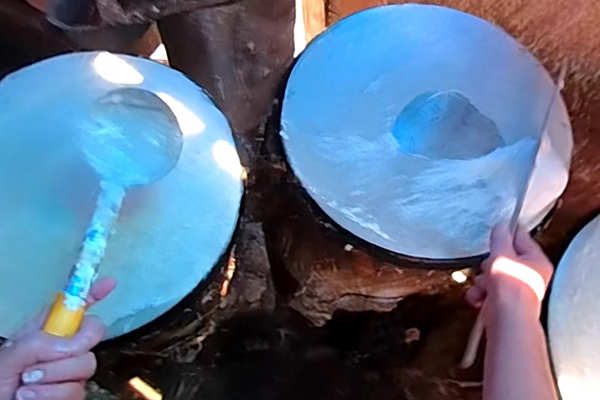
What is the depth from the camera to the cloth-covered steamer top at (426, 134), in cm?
64.1
